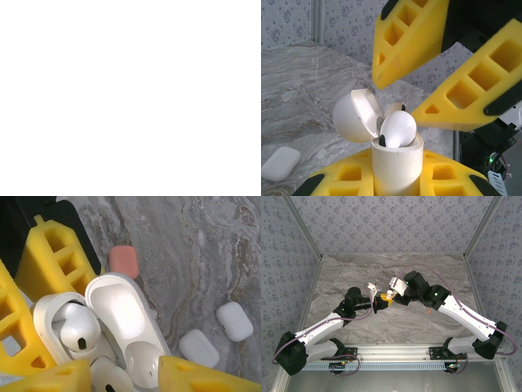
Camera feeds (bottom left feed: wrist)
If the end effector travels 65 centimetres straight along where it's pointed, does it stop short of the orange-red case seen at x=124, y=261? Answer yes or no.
no
